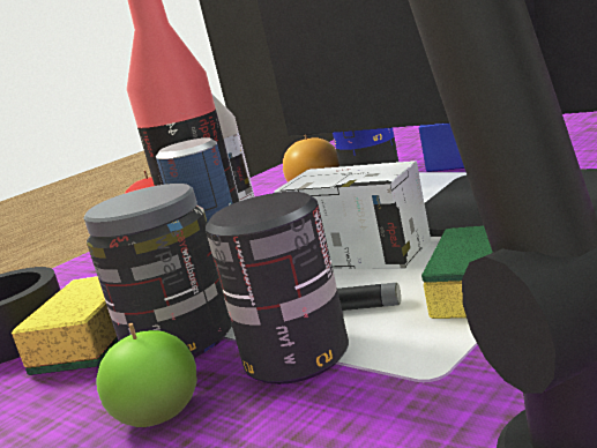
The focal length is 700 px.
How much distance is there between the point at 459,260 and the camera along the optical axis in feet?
1.61

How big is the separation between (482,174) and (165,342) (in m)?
0.25

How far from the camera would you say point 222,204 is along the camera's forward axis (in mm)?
611

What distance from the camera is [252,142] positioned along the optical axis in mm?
2475

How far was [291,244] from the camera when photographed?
0.43 metres

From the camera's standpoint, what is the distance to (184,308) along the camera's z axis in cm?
50.7

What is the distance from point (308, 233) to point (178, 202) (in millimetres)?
114

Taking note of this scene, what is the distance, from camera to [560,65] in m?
0.60

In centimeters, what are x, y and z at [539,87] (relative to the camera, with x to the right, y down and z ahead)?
(8.9, -5.1, 25.1)

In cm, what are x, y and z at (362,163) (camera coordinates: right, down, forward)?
(7.4, -7.1, 81.1)

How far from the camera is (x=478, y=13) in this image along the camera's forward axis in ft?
0.81

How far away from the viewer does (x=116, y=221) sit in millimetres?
487

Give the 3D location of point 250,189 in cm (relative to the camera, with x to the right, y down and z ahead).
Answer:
(-5.6, -4.0, 82.2)

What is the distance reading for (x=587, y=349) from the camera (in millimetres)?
244

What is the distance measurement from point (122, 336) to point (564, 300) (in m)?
0.36

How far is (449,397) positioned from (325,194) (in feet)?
0.81
